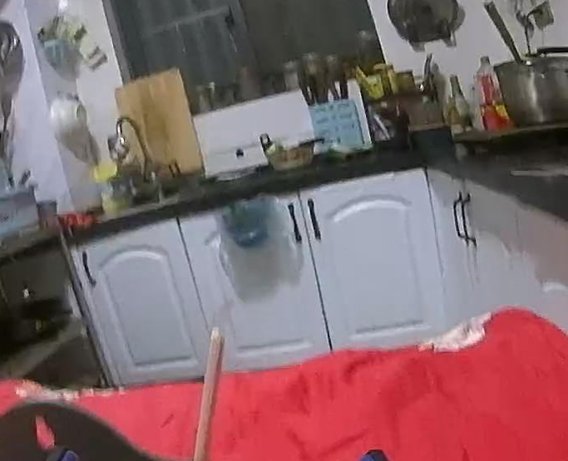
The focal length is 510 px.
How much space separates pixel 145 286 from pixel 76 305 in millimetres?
278

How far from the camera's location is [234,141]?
7.126ft

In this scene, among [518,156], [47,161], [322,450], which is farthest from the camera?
[47,161]

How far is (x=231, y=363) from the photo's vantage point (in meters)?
1.762

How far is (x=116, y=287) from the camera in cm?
174.3

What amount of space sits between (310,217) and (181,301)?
0.532 m

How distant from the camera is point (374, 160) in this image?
1.596 m

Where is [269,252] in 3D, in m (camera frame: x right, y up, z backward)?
(-0.046, -0.070, -1.655)

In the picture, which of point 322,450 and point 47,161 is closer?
point 322,450

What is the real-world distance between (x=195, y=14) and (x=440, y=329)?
1757 mm

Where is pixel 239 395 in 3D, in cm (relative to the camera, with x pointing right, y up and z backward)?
(-4.5, -17.0, -50.7)

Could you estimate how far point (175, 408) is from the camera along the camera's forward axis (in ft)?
1.671

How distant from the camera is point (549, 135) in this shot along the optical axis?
103.9cm

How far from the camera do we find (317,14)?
2.137 m

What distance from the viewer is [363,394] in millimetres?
454

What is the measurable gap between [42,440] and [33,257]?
5.577 ft

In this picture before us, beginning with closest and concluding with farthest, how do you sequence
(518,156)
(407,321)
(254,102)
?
(518,156) < (407,321) < (254,102)

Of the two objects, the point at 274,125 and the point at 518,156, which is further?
the point at 274,125

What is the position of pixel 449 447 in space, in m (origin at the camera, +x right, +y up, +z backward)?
(0.130, -0.157, -0.347)

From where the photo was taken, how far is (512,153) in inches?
36.56

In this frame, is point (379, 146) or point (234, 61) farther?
point (234, 61)

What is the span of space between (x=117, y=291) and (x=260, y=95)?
3.430 ft

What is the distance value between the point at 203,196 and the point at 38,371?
2.637ft
